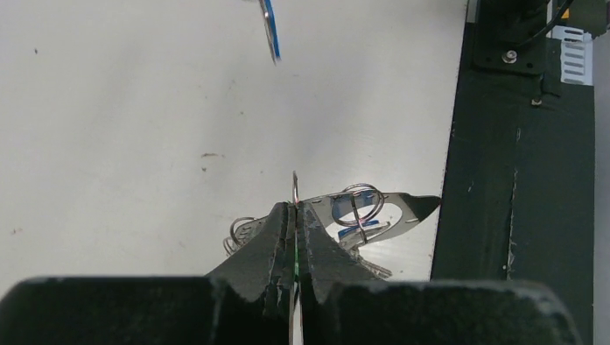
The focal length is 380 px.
Relative to the camera, the spot at column 583, row 107 sits at a depth of 372 millimeters.
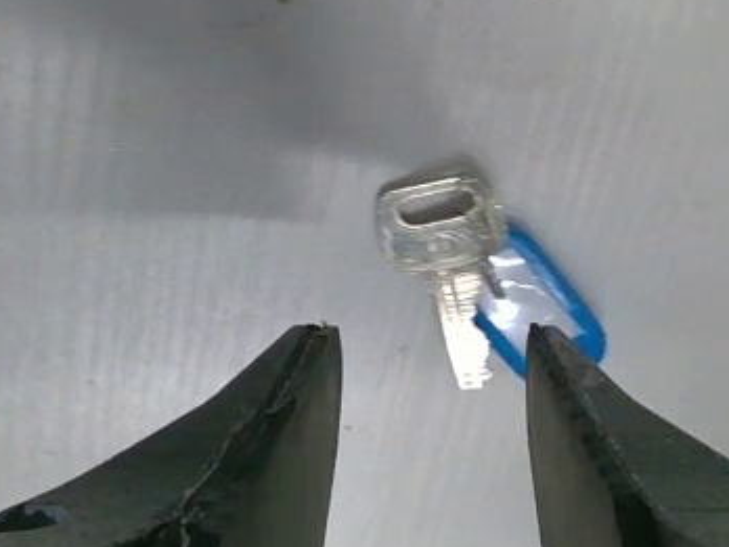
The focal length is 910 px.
Relative to the camera, the spot at column 269, row 462 sits at a depth of 92 millimeters.
